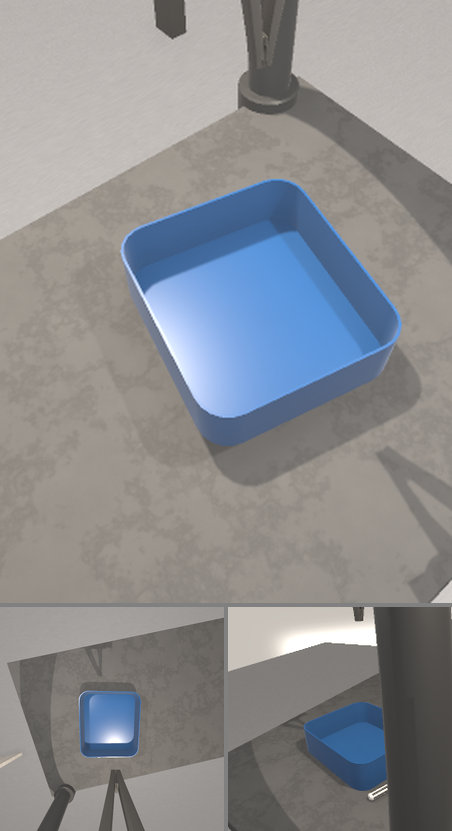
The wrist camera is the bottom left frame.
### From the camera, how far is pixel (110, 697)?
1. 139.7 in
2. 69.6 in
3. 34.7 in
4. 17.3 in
4.

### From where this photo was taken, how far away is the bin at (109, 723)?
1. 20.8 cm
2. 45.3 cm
2.

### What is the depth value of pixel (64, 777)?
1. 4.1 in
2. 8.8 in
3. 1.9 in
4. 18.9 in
4.

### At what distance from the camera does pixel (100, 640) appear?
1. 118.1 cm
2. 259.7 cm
1.

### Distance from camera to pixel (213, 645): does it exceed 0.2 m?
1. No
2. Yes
2.

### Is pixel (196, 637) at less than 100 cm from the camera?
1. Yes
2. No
1.

